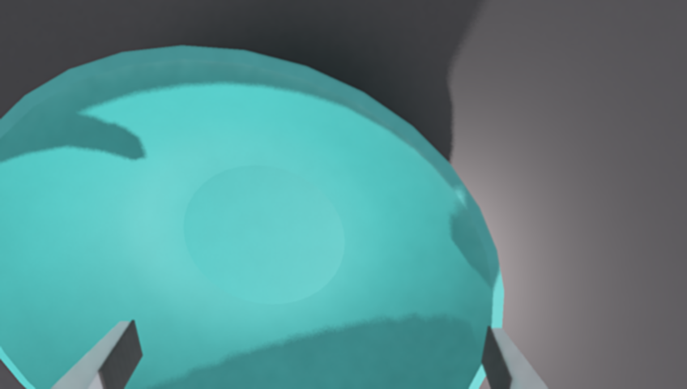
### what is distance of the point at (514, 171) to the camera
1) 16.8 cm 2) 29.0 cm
1

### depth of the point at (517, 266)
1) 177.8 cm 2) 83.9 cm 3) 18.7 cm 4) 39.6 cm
3

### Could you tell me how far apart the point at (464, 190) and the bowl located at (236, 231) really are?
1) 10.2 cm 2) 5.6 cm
1

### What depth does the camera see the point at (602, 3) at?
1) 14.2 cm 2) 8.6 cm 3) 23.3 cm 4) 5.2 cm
1

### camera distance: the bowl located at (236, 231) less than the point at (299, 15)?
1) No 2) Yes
1

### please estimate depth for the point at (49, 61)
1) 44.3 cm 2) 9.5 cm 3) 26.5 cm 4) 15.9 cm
4

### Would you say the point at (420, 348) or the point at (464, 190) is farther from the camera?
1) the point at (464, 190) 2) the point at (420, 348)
2

